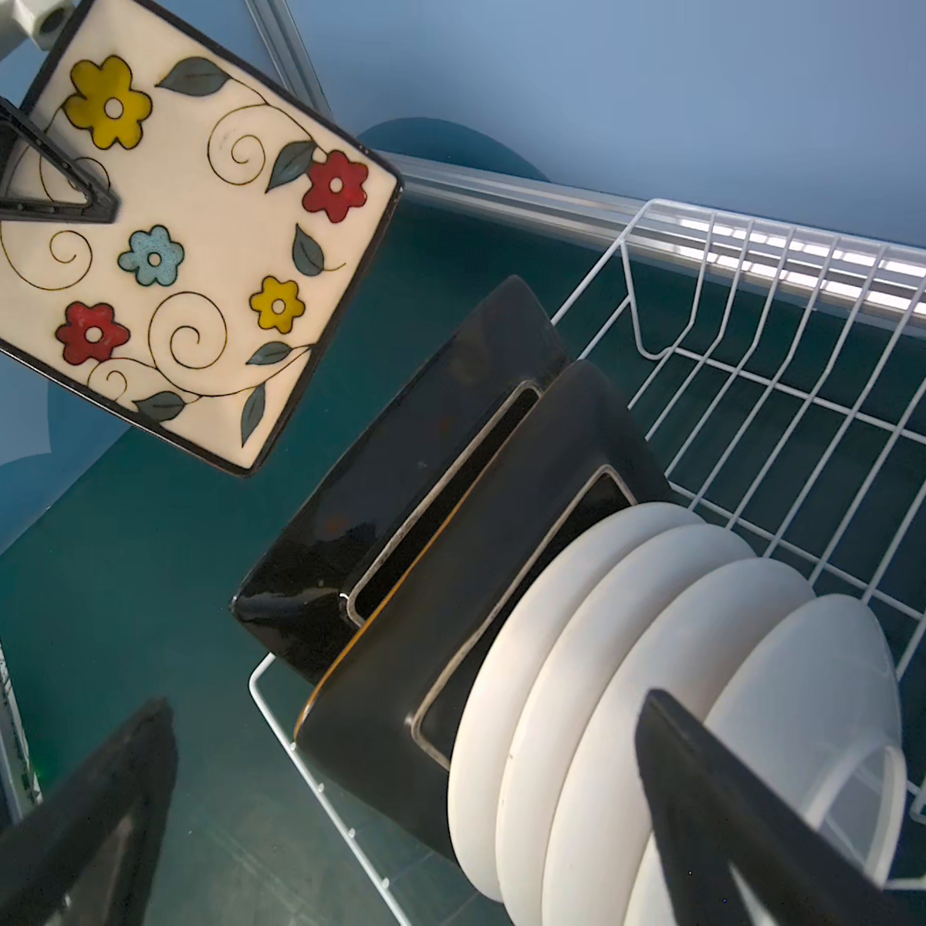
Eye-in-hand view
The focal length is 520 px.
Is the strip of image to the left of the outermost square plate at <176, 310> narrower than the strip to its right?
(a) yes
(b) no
a
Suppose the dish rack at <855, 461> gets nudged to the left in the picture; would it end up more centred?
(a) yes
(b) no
a
